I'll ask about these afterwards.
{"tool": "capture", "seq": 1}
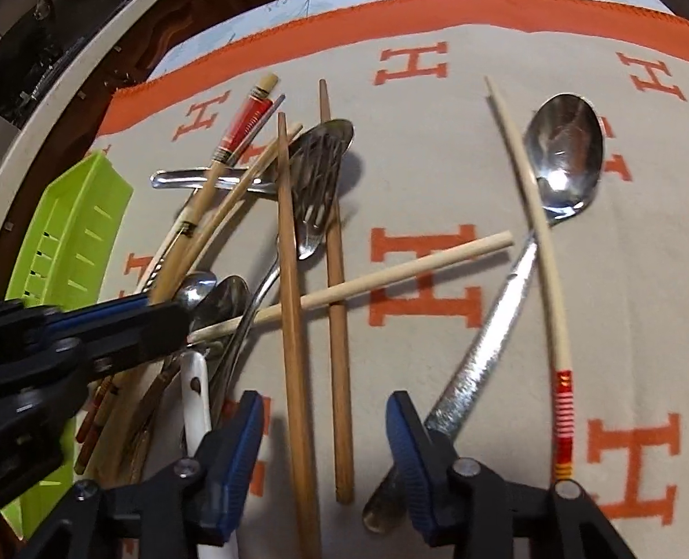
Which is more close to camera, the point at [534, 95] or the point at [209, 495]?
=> the point at [209, 495]
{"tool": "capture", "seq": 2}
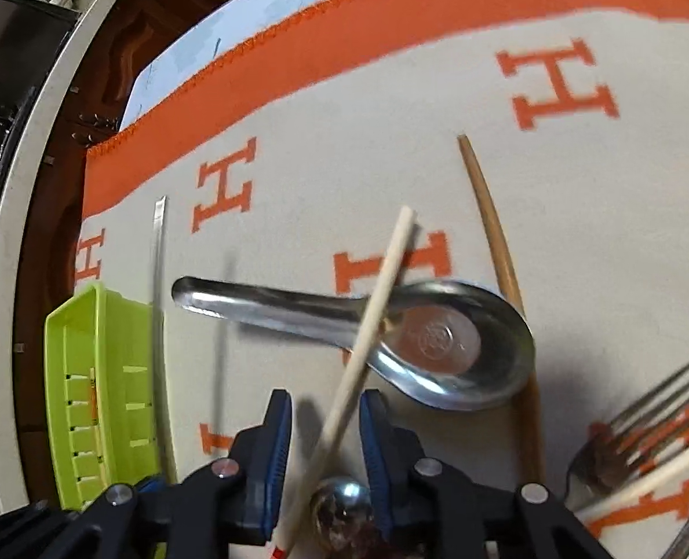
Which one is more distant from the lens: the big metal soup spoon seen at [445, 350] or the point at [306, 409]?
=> the point at [306, 409]
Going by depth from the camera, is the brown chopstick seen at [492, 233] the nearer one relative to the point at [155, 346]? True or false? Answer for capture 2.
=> true
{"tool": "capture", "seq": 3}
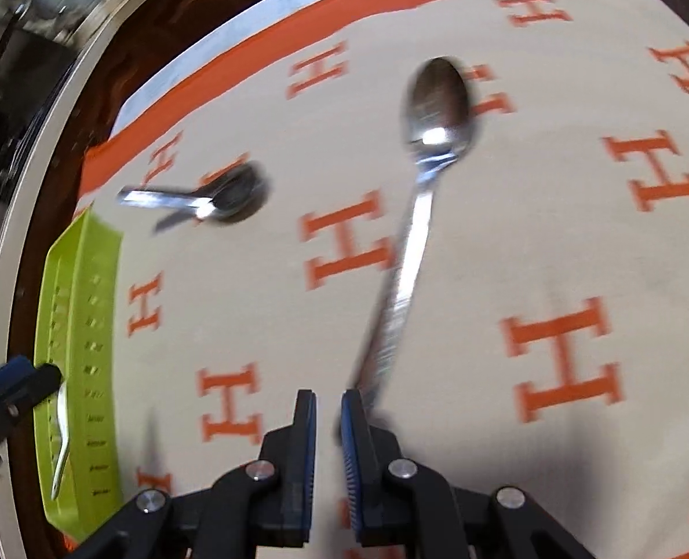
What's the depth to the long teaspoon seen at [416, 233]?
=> 16.5 centimetres
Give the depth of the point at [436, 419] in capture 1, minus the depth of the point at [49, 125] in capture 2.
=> -19.0 centimetres
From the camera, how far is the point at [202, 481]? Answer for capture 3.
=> 17.9 centimetres
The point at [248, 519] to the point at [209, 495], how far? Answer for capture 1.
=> 7.9 centimetres
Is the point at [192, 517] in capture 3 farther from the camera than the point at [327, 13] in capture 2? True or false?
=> false
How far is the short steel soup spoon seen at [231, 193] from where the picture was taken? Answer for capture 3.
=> 22.1 centimetres
